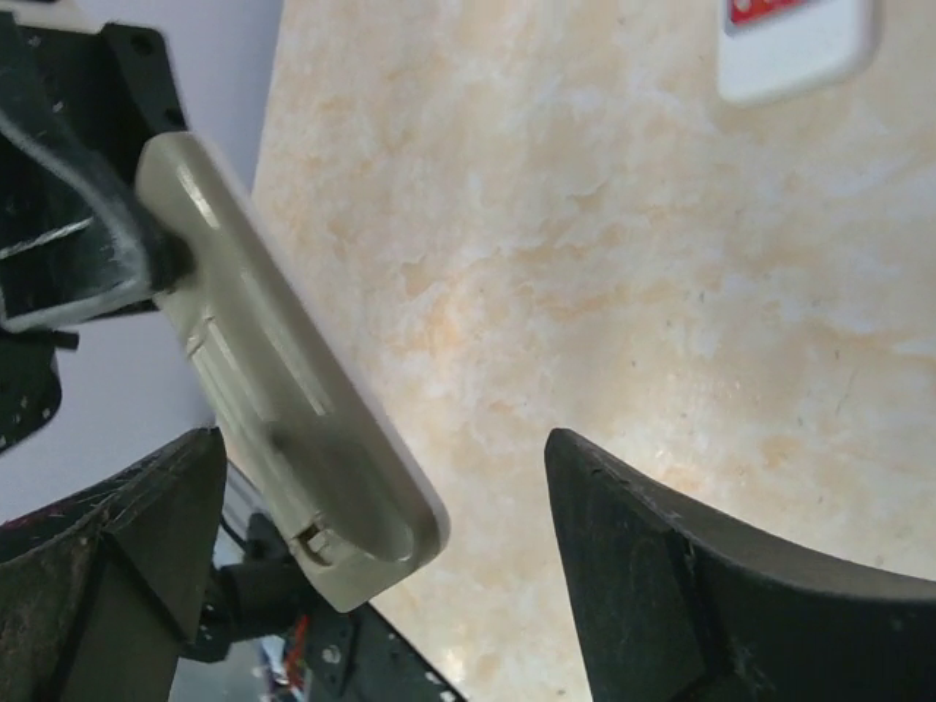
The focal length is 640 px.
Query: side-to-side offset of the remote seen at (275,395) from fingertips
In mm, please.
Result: left by 25 mm
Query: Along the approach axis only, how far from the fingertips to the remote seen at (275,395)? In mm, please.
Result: 9 mm
